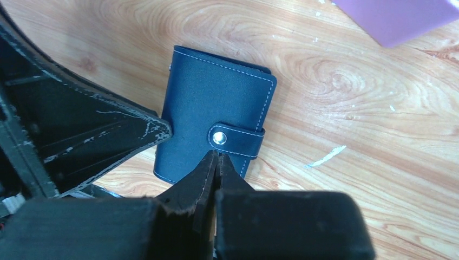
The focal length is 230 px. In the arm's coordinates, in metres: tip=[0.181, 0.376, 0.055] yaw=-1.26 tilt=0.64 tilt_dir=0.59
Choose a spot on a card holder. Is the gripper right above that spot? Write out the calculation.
Card holder: pixel (220, 86)
Spot straight below the gripper: (224, 146)
Offset right in the picture ≈ -0.003 m
Offset up in the picture ≈ 0.042 m
Picture right, in the arm's axes = (cos(yaw), sin(yaw)) = (cos(-1.26), sin(-1.26)) = (0.306, -0.952)
Picture up, in the arm's axes = (-sin(yaw), cos(yaw)) = (0.952, 0.306)
Move = offset right × picture right + offset up × picture up = -0.003 × (0.306, -0.952) + 0.042 × (0.952, 0.306) = (0.039, 0.016) m
New position = tip + move = (0.181, 0.376) + (0.039, 0.016) = (0.220, 0.392) m
Length of the move = √(0.039² + 0.016²) = 0.042 m
Lined up (within 0.02 m)? 0.042 ≥ 0.02, so no
